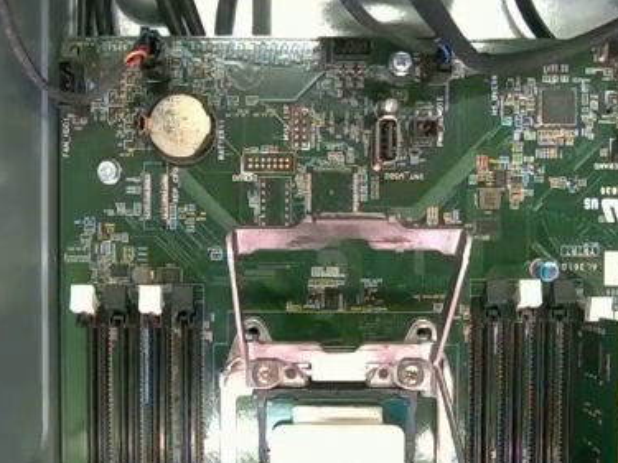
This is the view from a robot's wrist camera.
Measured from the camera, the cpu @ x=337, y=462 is 205 mm away.
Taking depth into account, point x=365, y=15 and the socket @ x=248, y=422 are 142 mm apart.
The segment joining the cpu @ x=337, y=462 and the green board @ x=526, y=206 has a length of 104 mm.
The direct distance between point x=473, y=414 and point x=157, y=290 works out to 111 mm.
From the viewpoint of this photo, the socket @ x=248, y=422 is 213 mm away.
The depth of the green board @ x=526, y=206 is 217 mm.
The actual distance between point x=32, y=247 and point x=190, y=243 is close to 49 mm.
